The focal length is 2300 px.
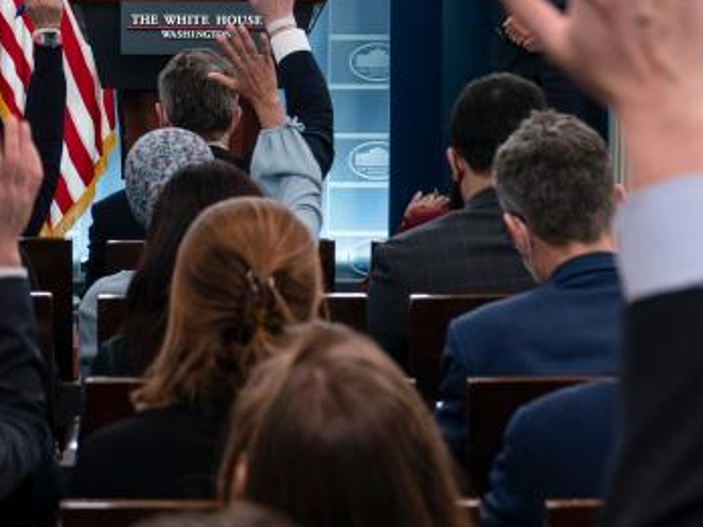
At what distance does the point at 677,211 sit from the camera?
1.23m

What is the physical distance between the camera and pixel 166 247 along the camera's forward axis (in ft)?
12.4

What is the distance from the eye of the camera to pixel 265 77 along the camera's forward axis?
506 centimetres

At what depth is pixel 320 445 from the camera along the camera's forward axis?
1.98 meters

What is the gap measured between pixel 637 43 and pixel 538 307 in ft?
8.19

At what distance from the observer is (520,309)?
369 cm

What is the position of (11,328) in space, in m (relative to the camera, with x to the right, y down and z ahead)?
(-0.47, 0.09, 3.15)

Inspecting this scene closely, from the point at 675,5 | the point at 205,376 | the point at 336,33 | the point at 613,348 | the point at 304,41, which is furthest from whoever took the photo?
the point at 336,33

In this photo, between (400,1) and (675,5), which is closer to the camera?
(675,5)

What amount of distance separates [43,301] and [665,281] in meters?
3.19

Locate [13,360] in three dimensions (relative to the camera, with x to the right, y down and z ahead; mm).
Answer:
(-470, 135, 3177)

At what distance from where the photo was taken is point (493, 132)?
501cm

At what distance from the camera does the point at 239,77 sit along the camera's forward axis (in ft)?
16.9

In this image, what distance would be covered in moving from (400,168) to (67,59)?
84.6 inches

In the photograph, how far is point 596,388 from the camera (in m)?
3.03

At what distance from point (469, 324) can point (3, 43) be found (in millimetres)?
5567

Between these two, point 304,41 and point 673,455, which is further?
point 304,41

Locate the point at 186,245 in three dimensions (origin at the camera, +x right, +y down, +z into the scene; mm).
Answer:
(-226, -25, 3147)

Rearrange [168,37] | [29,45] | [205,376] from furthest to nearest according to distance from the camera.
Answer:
[29,45]
[168,37]
[205,376]

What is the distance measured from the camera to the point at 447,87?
32.9ft

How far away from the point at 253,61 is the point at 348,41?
5717 millimetres

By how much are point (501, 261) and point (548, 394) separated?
1.48 meters

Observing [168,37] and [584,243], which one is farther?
[168,37]
